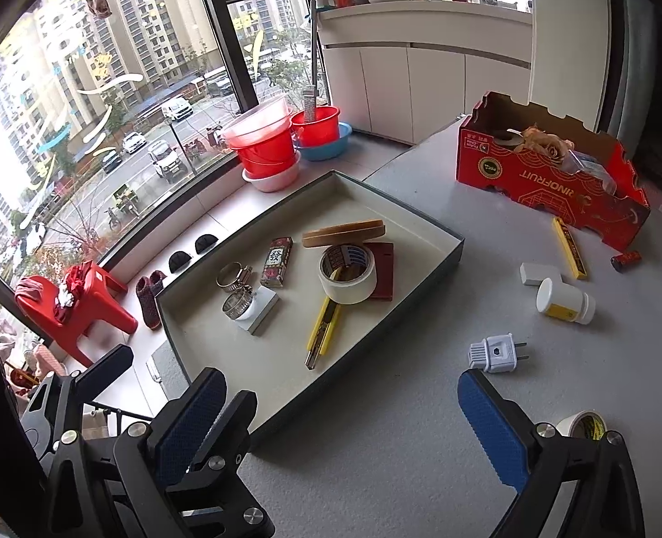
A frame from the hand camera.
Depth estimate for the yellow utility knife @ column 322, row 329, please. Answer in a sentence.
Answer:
I'd estimate 251 millimetres.
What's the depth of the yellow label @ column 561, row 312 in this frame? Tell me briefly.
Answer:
197 millimetres or so.
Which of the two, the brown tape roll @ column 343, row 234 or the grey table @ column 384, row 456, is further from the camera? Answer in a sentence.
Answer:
That would be the brown tape roll.
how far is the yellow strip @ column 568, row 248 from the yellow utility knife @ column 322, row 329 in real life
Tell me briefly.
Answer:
Close to 309 millimetres.
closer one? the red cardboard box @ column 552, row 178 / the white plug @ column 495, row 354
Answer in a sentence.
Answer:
The white plug is in front.
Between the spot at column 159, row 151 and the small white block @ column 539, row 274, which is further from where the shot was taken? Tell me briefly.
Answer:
the spot at column 159, row 151
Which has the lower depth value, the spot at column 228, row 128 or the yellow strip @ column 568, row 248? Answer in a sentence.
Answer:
The yellow strip @ column 568, row 248 is closer.
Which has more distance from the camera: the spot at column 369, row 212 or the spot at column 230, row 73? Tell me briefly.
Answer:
the spot at column 230, row 73
